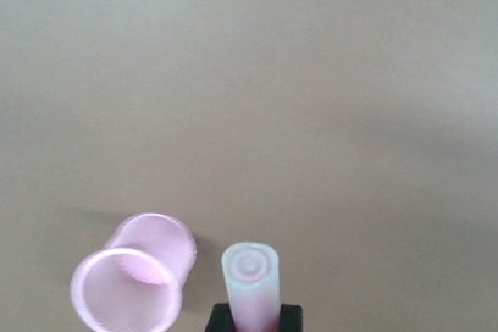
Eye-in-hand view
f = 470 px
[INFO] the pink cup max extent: 12.9 centimetres
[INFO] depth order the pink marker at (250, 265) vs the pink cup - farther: the pink cup
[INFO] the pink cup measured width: 8.8 centimetres
